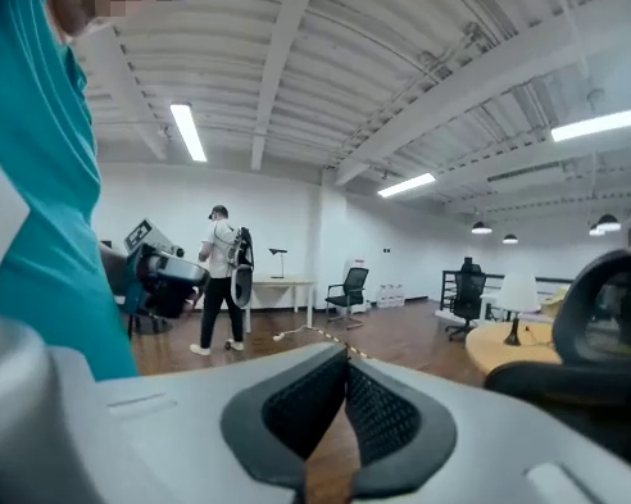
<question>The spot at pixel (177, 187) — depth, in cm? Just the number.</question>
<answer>329.3</answer>
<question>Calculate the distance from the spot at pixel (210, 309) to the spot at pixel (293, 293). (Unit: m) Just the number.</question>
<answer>1.937</answer>
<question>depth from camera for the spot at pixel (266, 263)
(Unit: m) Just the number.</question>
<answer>3.679</answer>
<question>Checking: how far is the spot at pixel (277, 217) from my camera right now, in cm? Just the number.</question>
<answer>374.1</answer>
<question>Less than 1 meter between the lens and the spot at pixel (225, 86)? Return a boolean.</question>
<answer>False</answer>
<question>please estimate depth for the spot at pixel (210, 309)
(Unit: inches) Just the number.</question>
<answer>76.9</answer>
